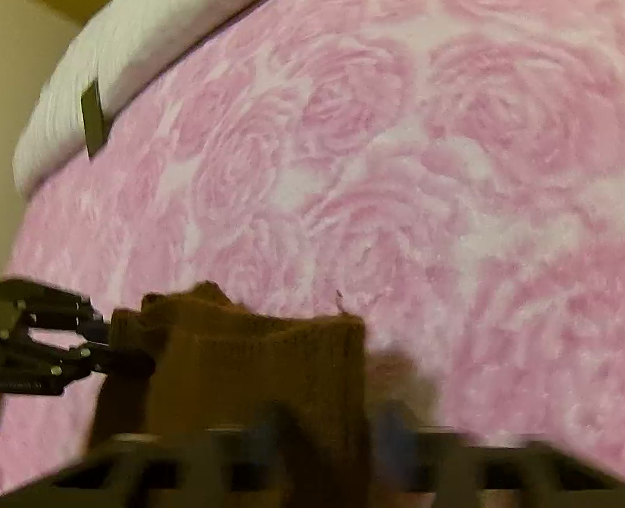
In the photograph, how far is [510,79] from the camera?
0.217 metres

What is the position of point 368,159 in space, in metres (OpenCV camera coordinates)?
(0.034, -0.059, 0.260)

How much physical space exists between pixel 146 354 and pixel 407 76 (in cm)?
25.1

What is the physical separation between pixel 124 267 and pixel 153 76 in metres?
0.421

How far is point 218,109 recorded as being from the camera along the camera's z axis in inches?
17.47

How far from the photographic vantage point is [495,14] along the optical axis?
0.811ft

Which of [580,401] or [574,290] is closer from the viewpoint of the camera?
[580,401]

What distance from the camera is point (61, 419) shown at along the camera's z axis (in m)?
0.425

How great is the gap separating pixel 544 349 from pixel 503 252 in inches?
1.93

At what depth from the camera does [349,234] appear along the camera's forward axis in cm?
24.3

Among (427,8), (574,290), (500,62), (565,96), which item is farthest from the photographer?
(427,8)

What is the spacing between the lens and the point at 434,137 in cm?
23.4

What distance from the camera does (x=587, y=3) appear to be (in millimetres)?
202

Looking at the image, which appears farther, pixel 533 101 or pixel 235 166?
pixel 235 166

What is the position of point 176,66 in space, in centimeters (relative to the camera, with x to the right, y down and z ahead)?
(-22.6, -32.0, 64.6)

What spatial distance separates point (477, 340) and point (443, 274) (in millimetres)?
37

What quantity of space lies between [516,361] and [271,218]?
0.192 metres

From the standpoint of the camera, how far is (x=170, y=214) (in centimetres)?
40.9

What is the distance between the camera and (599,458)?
0.117 metres

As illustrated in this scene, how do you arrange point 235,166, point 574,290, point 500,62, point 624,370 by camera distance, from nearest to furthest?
point 624,370, point 574,290, point 500,62, point 235,166

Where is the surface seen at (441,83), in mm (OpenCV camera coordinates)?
(79, -111, 249)

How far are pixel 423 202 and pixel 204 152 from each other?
0.878 ft

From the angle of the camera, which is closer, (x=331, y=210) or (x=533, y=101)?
(x=533, y=101)
